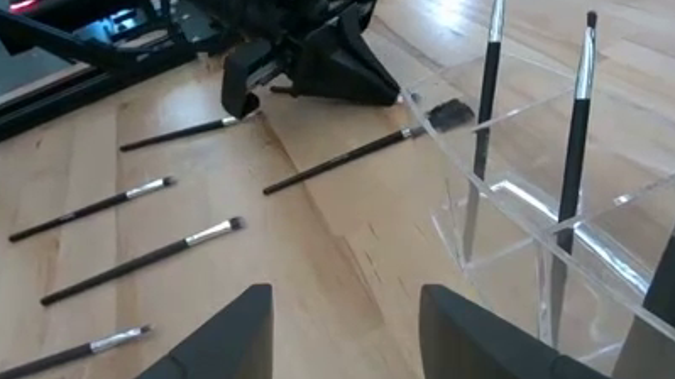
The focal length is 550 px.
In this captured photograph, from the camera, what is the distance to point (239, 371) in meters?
0.068

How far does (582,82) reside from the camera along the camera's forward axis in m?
0.232

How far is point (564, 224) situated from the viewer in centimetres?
22.5

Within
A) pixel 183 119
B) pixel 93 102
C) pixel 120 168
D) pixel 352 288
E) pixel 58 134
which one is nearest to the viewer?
pixel 352 288

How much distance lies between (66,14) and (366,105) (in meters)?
0.643

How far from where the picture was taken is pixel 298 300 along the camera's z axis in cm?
29.1

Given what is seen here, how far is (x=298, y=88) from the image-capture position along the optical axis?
45.2 centimetres

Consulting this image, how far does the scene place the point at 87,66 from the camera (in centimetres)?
66.2

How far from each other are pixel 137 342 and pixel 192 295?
1.58 inches

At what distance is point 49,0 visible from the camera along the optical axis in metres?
0.843

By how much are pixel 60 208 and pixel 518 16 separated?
425 mm

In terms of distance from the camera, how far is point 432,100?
41.7cm

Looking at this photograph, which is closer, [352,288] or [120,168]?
[352,288]

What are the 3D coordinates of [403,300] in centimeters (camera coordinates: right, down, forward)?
(3.2, 5.5, 27.3)

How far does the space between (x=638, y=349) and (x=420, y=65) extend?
327 millimetres

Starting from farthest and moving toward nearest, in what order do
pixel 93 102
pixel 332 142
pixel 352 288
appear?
pixel 93 102, pixel 332 142, pixel 352 288

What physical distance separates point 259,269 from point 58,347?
0.128 meters

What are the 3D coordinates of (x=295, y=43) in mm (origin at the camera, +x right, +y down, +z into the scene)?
(-34, -113, 431)

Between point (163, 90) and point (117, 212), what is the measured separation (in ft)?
0.689

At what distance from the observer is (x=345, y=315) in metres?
0.274

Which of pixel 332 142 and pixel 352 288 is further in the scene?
pixel 332 142

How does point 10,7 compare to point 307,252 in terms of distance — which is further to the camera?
point 10,7

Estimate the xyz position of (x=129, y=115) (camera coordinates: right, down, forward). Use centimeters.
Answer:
(-21.4, -7.5, 55.3)
